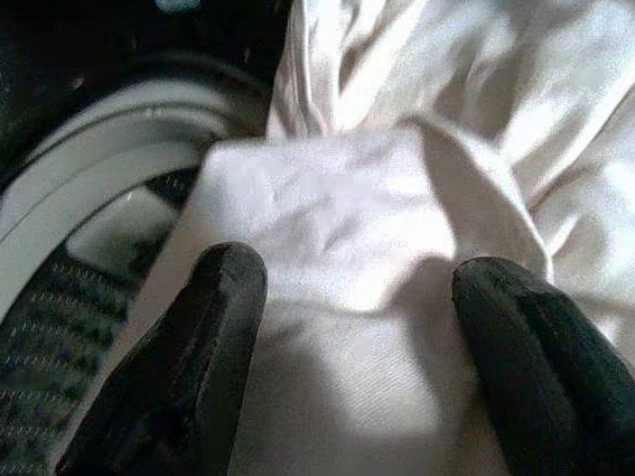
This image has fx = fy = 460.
Tell me the distance between the camera and the point at (171, 177).
Somewhere near 18.7 in.
What's the 3D distance the point at (345, 218) to the point at (506, 127)?
Close to 2.1 in.
At what distance from the camera does the point at (449, 96) appear?
Close to 5.9 in.
How far is the point at (344, 375) located from the point at (134, 169)?
16.3 in
Find the distance between the point at (171, 177) and the point at (389, 239).
Just about 15.8 in.
Find the depth of the point at (345, 218).
Somewhere near 4.7 in.
Depth-wise, the point at (389, 239) or the point at (344, 375): which comes first?
The point at (344, 375), it seems.
please estimate depth for the point at (134, 169)
I'd estimate 17.6 in.
